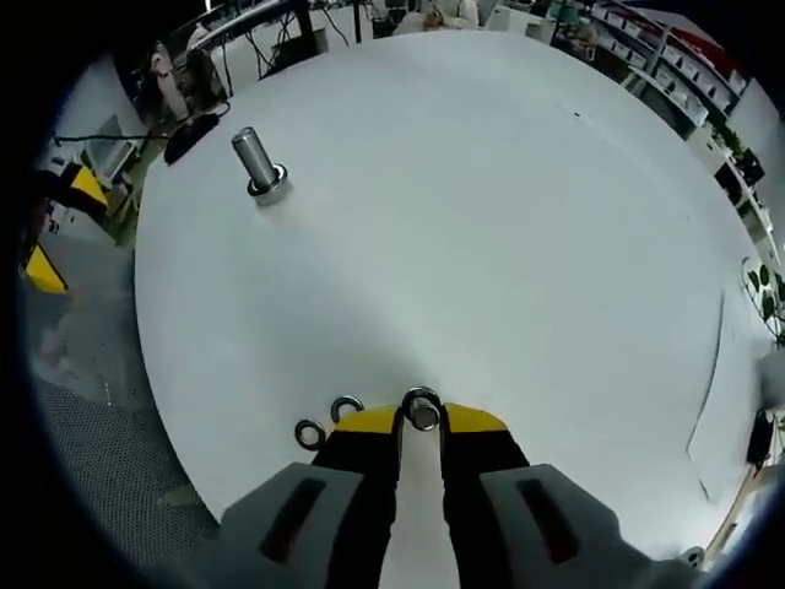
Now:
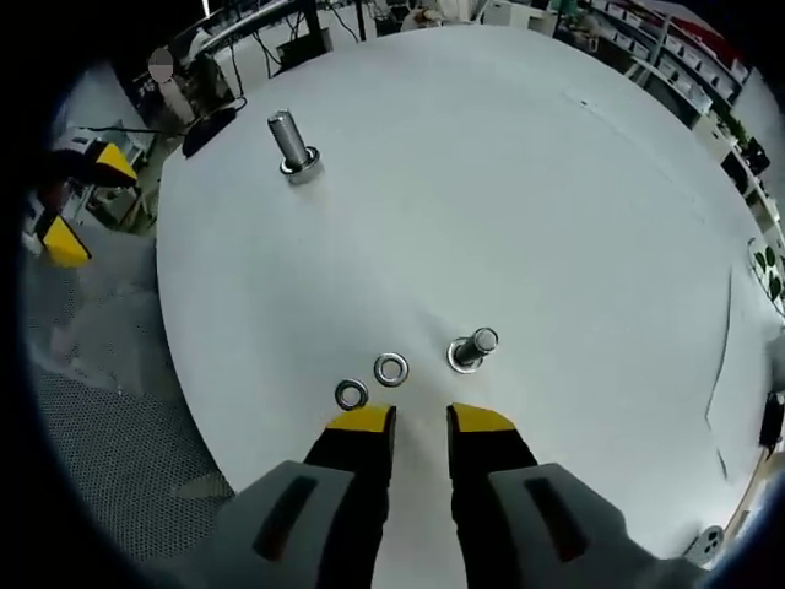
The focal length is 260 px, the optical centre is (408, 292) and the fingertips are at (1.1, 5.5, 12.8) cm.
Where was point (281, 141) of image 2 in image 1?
[246, 161]
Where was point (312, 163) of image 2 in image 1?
[279, 183]
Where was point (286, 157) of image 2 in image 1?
[252, 177]
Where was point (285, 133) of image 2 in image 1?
[250, 152]
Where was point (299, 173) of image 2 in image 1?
[267, 194]
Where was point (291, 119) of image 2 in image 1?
[256, 138]
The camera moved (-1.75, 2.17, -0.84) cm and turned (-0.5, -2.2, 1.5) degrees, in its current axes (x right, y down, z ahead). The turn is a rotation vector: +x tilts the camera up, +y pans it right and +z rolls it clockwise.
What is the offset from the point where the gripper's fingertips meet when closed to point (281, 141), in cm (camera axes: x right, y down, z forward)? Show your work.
Same point in image 1: (246, 161)
Lens distortion: too large to triangulate
Estimated depth ~ 16.0 cm
Right of the camera ~ -10.0 cm
Down from the camera ~ -11.8 cm
Offset = (right, down, depth) - fingertips = (-10.0, -11.8, 16.0) - (1.1, 5.5, 12.8) = (-11.1, -17.3, 3.2) cm
Would the fingertips close on that exact spot? no
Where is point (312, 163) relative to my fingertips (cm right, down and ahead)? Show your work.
Same point in image 1: (279, 183)
Lens distortion: too large to triangulate
Estimated depth ~ 18.6 cm
Right of the camera ~ -8.0 cm
Down from the camera ~ -10.7 cm
Offset = (right, down, depth) - fingertips = (-8.0, -10.7, 18.6) - (1.1, 5.5, 12.8) = (-9.1, -16.2, 5.8) cm
Would the fingertips close on that exact spot? no
